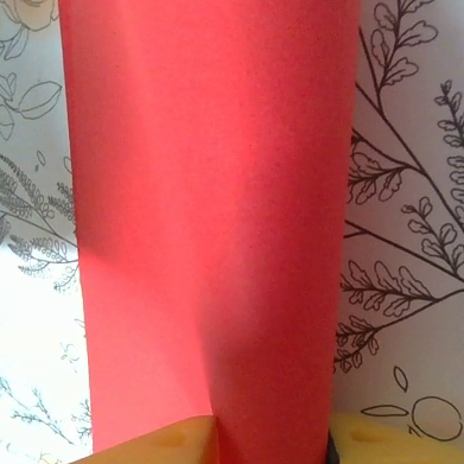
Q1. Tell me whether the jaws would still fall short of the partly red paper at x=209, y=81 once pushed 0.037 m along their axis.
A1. nope

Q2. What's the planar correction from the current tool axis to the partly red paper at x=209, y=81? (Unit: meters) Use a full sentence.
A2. The sideways and vertical offset from the gripper's axis to the partly red paper at x=209, y=81 is 0.010 m left and 0.066 m up.

